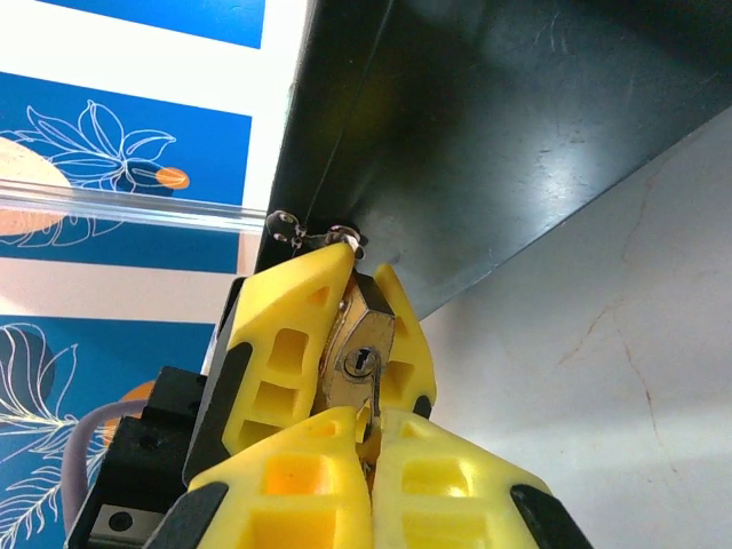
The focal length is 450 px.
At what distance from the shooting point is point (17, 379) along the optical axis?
2.342ft

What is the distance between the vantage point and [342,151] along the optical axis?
0.125 m

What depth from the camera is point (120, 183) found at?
84.1cm

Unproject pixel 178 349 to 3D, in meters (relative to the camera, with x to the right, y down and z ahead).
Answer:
(-0.332, 0.135, 0.805)

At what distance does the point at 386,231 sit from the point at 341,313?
54 mm

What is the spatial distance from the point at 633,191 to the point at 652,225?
0.017 meters

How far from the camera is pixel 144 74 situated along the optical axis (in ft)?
2.131

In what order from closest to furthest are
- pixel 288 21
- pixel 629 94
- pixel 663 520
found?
pixel 629 94 → pixel 663 520 → pixel 288 21

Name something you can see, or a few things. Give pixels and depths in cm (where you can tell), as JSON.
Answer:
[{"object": "key", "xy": [373, 403]}, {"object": "padlock", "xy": [358, 341], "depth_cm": 10.7}]

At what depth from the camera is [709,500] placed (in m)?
0.133

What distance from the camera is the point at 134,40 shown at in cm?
60.2

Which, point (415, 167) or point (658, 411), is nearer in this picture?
point (415, 167)

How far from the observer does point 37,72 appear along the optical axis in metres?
0.633

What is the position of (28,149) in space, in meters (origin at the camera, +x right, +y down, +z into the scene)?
(-0.567, -0.211, 0.751)

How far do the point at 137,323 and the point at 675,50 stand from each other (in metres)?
0.867

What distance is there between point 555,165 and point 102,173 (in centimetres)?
88.8

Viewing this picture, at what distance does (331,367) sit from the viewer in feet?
0.363

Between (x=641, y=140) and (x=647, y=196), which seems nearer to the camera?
(x=641, y=140)
